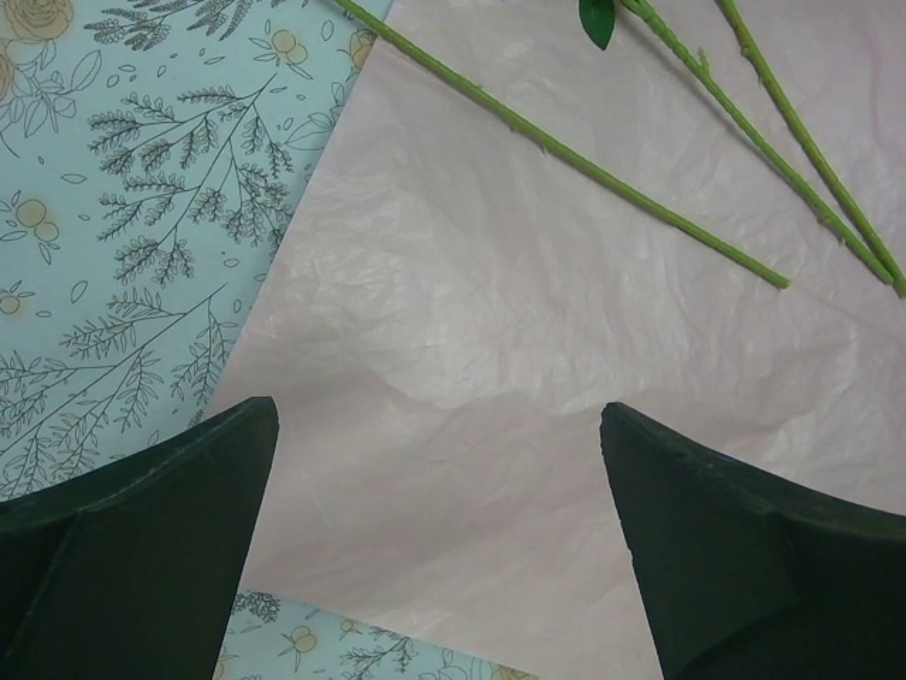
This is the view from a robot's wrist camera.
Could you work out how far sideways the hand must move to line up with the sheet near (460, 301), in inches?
0.4 inches to the right.

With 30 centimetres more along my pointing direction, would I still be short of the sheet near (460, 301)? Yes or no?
No.

